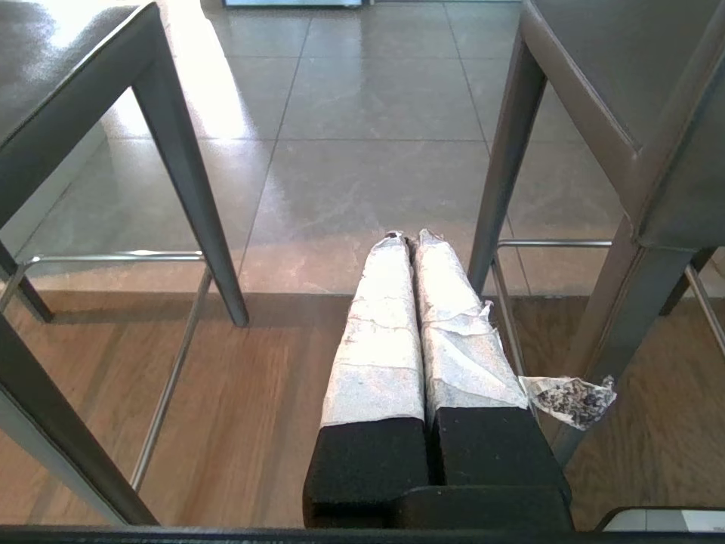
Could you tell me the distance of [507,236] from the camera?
1151mm

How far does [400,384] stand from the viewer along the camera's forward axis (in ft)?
0.30

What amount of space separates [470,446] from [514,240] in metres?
1.05

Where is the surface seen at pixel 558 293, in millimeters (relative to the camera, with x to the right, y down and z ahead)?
(409, 45, 1021)

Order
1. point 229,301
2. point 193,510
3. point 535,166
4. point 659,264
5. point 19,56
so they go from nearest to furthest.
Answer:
point 659,264, point 19,56, point 193,510, point 229,301, point 535,166

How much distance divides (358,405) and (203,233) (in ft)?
2.36

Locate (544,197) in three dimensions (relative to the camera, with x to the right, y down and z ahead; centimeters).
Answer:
(46.4, -19.0, 125.3)

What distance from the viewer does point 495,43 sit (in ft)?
6.44

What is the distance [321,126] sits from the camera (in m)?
1.51

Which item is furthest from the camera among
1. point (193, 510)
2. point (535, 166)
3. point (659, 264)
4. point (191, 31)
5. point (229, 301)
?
point (191, 31)

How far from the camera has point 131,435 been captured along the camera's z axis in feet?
2.63

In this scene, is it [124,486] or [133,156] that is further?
[133,156]

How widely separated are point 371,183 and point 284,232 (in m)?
0.29

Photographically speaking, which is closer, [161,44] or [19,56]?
[19,56]

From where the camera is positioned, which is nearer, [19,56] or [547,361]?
[19,56]

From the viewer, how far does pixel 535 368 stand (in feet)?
2.93

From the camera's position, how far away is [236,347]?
3.052ft

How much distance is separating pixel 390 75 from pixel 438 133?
422mm

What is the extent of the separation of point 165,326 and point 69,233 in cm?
41.4

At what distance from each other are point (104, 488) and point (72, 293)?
671 millimetres

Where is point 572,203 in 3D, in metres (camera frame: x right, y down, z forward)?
(0.529, -0.173, 1.237)

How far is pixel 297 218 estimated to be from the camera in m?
1.20

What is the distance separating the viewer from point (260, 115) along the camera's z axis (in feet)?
5.13
